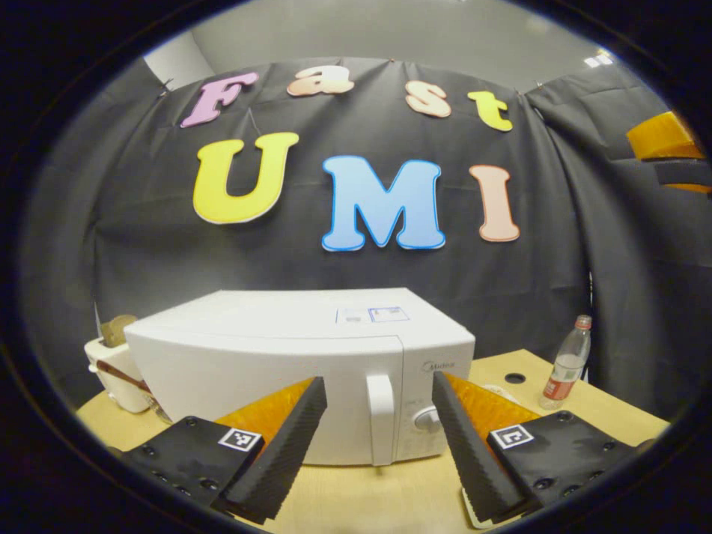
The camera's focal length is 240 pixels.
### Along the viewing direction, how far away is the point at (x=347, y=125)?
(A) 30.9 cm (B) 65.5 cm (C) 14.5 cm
(B)

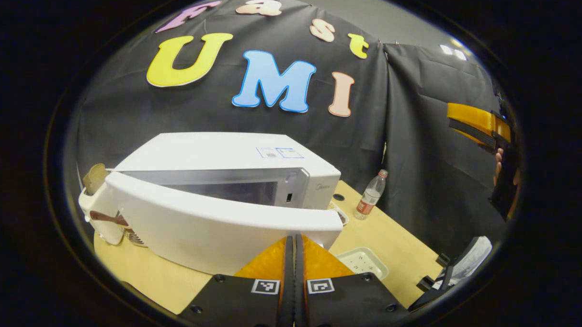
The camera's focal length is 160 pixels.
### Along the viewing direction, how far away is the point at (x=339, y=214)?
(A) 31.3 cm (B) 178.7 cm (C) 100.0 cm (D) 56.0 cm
(D)

